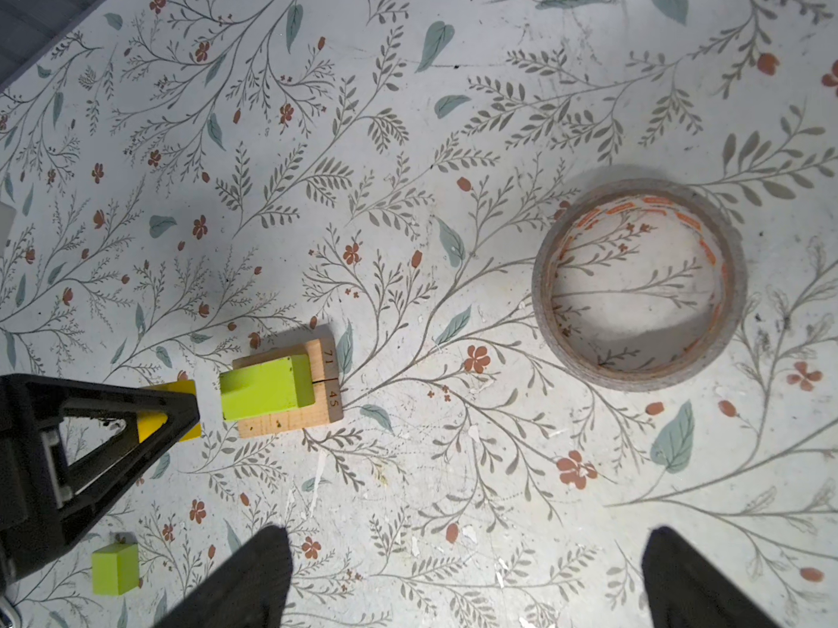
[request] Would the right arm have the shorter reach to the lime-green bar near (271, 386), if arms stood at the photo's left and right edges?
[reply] no
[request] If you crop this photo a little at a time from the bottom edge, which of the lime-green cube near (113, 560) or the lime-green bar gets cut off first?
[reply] the lime-green cube
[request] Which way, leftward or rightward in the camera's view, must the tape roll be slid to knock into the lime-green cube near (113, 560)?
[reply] leftward
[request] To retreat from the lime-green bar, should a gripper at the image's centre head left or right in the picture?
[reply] right
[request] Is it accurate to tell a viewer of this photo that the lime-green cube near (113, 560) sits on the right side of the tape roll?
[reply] no
